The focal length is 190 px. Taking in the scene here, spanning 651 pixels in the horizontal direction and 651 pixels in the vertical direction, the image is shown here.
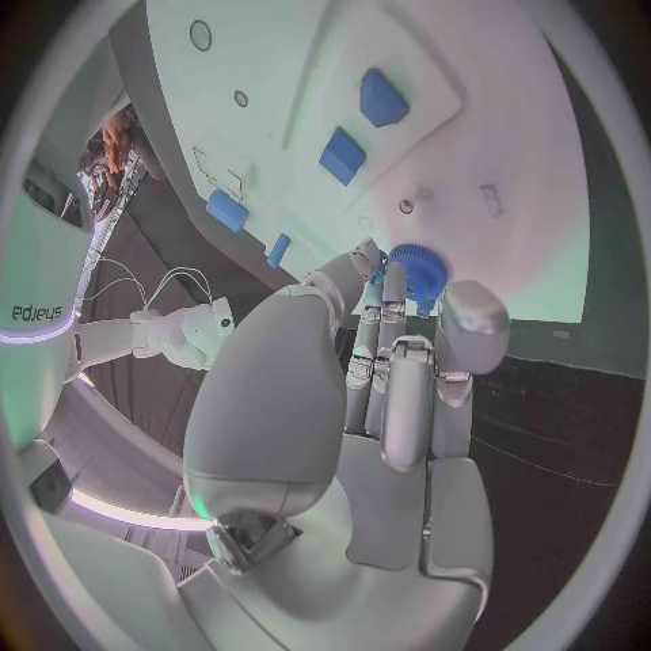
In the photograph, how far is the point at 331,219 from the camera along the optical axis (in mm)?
177

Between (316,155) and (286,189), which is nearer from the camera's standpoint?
(316,155)

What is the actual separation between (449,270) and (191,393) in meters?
1.700

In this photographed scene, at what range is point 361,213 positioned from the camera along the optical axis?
0.149 meters

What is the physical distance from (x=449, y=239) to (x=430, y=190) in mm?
38

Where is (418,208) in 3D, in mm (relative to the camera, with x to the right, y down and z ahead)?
(64, -68, 113)

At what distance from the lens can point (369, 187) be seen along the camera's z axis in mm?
121

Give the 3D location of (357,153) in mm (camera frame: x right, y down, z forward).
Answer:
(17, -85, 93)

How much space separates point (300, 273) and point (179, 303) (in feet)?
4.194

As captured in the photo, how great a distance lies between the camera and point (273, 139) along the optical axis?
4.55 inches

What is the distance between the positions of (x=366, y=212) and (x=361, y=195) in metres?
0.016

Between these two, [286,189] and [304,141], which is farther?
[286,189]

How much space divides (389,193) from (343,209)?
4.9 centimetres

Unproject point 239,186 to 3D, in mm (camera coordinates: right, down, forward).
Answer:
(-102, -128, 171)

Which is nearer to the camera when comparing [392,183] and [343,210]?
[392,183]

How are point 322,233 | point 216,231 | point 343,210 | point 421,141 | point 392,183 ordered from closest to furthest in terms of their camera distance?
point 421,141
point 392,183
point 343,210
point 322,233
point 216,231

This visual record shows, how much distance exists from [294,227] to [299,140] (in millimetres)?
118

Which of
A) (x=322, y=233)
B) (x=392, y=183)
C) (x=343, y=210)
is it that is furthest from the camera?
(x=322, y=233)

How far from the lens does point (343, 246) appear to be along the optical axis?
0.663 ft

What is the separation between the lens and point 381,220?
0.142 meters

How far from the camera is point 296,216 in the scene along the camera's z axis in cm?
20.5

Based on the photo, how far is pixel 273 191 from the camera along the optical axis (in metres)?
0.185

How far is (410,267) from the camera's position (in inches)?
5.83
